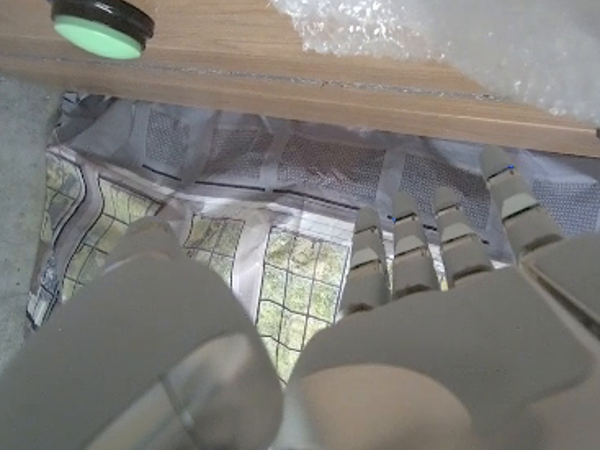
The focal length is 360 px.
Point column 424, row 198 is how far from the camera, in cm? I'd say 63.0 centimeters.
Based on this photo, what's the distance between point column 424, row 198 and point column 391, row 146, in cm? Estimated: 11.5 centimeters.
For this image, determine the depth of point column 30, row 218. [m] Looks like 1.080 meters.
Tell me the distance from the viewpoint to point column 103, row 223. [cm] That's 95.1 centimeters.
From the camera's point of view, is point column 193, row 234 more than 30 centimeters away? Yes
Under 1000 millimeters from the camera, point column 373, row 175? Yes
